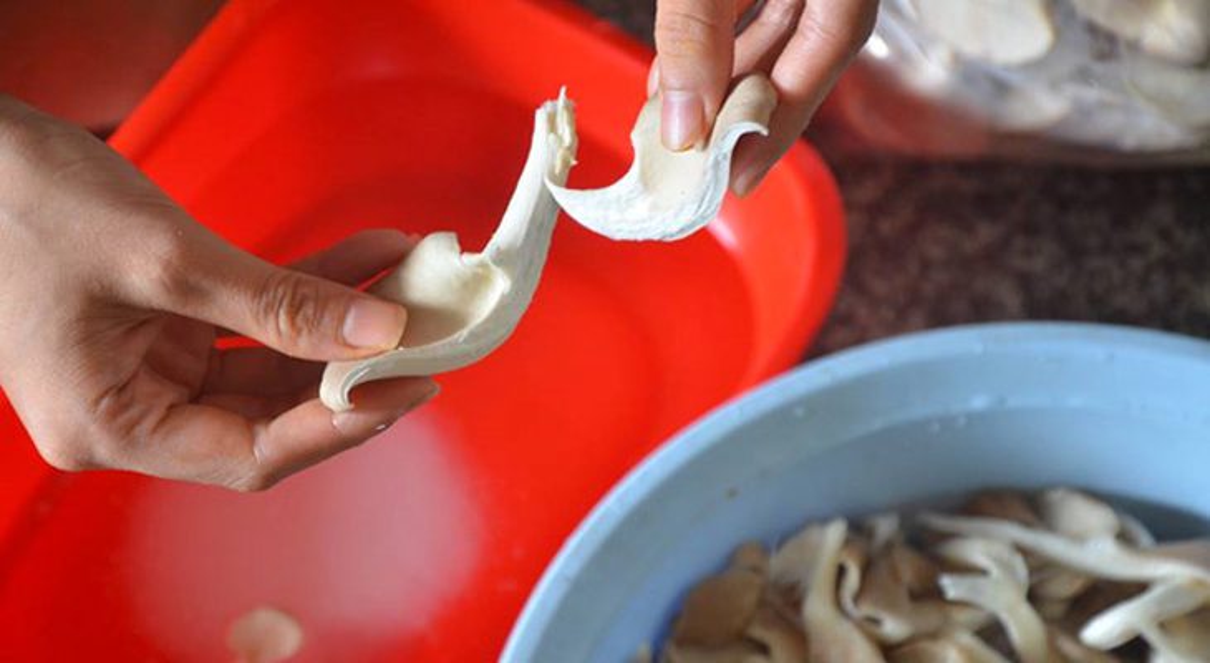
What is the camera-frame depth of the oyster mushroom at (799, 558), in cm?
68.0
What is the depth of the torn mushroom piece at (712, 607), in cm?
66.2
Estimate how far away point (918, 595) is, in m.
0.66
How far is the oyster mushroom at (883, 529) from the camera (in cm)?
69.0
